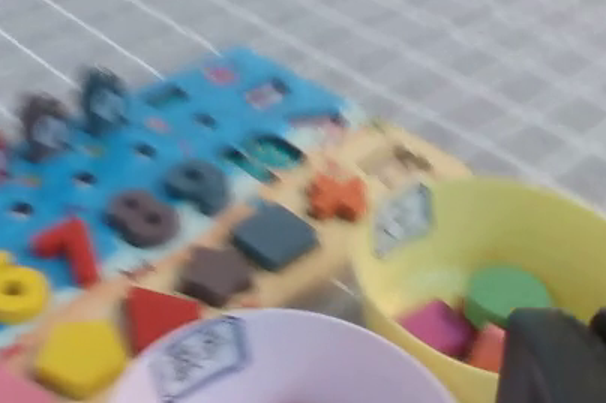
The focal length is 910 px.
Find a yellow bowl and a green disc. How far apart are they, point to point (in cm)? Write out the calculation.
Yellow bowl: pixel (489, 220), depth ≈ 41.5 cm
Green disc: pixel (498, 288), depth ≈ 37.6 cm
Difference across the image ≈ 2.7 cm
Depth difference = 41.5 − 37.6 = 3.9 cm
Distance = √(difference across the image² + depth difference²) = √(2.7² + 3.9²) = 4.7 cm
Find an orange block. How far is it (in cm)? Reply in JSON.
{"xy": [485, 355], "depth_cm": 34.9}
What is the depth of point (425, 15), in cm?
65.7
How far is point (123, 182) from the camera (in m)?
0.46
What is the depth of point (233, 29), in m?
0.63
